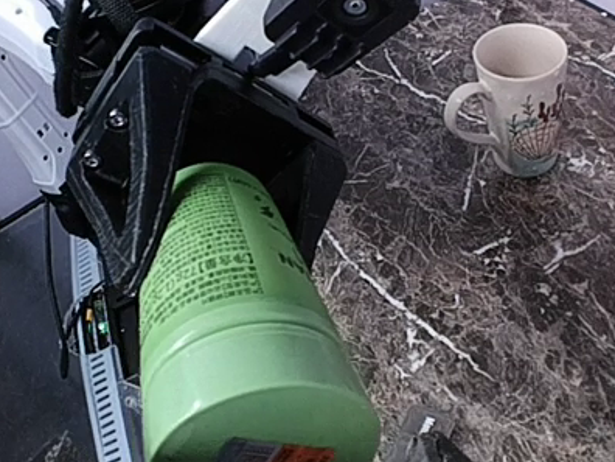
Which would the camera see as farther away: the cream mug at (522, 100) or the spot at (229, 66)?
The cream mug at (522, 100).
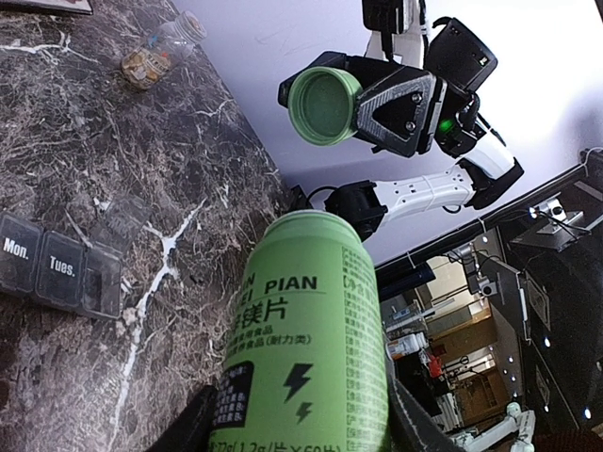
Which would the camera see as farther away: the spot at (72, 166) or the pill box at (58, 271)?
The spot at (72, 166).
